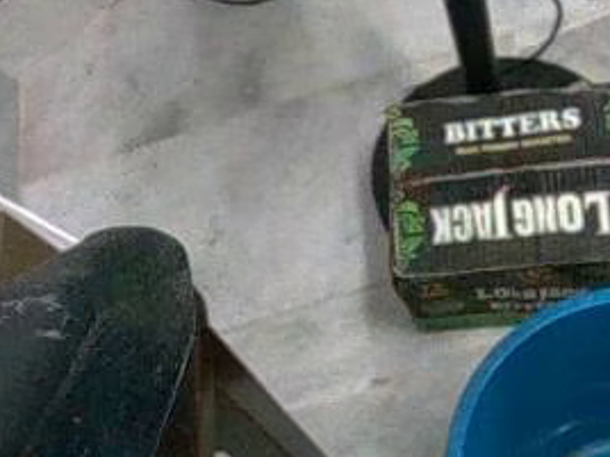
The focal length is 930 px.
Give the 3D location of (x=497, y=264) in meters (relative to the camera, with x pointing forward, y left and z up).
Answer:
(0.794, -0.167, -0.032)

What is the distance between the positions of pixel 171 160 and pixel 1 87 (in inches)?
10.97

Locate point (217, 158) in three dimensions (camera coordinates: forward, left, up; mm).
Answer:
(1075, 97, 80)

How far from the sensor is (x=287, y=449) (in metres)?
0.705

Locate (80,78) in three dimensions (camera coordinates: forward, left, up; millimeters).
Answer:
(1190, 274, 186)

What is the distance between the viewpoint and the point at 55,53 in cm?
122.4

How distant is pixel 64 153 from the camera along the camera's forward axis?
1.135 metres

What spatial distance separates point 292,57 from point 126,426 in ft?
3.478

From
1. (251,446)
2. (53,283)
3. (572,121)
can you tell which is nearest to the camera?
(53,283)

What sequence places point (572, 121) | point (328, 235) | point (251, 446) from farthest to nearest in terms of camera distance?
point (328, 235)
point (572, 121)
point (251, 446)

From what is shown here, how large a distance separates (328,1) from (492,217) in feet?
1.501

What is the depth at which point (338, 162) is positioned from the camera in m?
1.030

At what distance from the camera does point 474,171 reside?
0.829m

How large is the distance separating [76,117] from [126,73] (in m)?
0.080

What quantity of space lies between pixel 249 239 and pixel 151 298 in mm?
921

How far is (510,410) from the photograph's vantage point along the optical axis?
704 millimetres

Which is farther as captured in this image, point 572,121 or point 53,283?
point 572,121

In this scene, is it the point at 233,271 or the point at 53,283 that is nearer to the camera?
the point at 53,283

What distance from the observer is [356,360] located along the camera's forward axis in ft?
3.011

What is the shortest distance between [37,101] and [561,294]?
0.699 meters

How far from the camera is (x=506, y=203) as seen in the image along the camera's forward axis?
810mm

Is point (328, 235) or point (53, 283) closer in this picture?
point (53, 283)

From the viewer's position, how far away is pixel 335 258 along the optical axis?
0.975 metres
